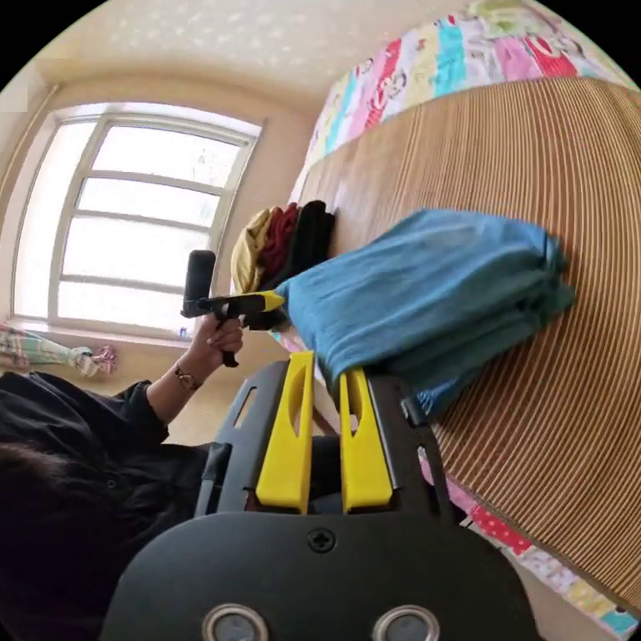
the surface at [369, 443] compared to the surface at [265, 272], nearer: the surface at [369, 443]
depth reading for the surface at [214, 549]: 32 millimeters
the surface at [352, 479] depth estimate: 57 millimeters
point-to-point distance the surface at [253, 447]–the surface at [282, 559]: 38 millimeters
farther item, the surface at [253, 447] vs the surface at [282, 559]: the surface at [253, 447]
